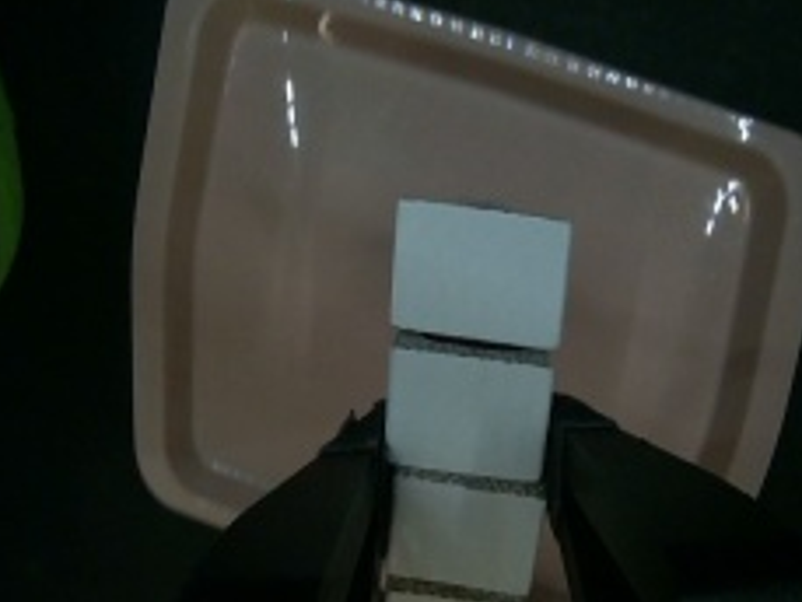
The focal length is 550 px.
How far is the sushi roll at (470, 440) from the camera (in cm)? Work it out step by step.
Real size ≈ 3.3 cm
Opposite edges: (388, 435), (542, 446)
Apparent size = √((542 − 388)² + (446 − 435)²) = 154 px
Distance = focal length × real size / apparent size = 550 × 3.3 / 154 = 11.8 cm
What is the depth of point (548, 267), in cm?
10.9
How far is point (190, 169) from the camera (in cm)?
19.5
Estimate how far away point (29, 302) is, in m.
0.217
